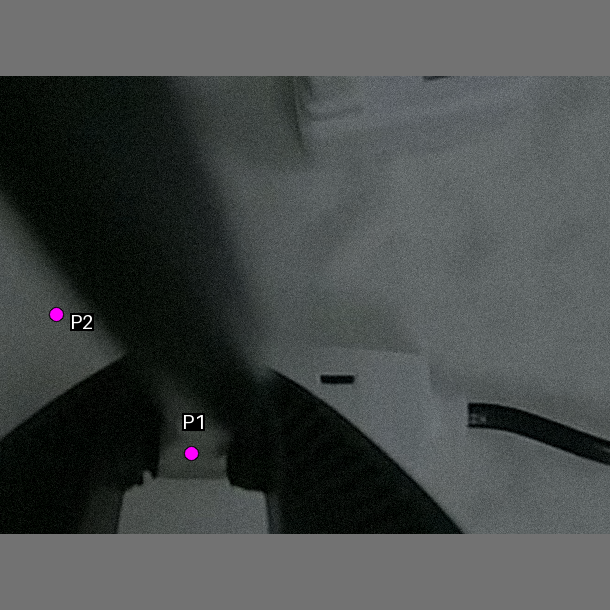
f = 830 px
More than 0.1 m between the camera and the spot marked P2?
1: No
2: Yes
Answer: 2: Yes
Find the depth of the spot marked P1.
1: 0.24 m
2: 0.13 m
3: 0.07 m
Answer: 2: 0.13 m
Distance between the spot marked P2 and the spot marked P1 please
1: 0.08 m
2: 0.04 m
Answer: 1: 0.08 m
